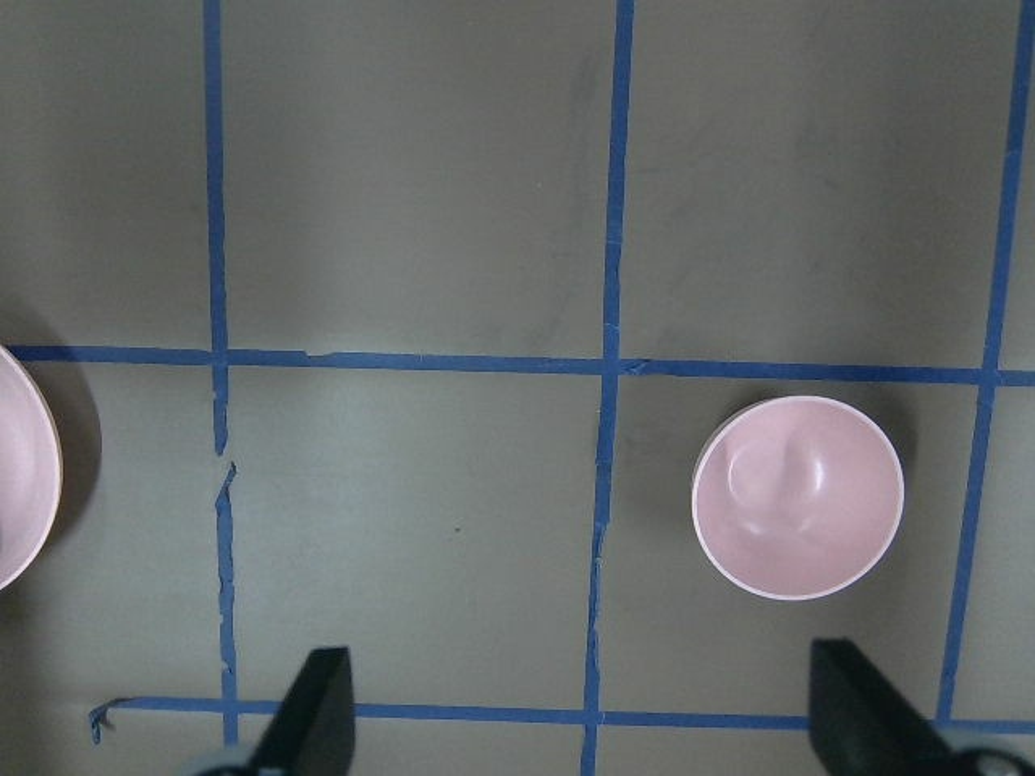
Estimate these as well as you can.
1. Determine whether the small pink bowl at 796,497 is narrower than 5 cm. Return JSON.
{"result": false}
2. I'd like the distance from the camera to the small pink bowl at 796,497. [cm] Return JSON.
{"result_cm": 47.5}
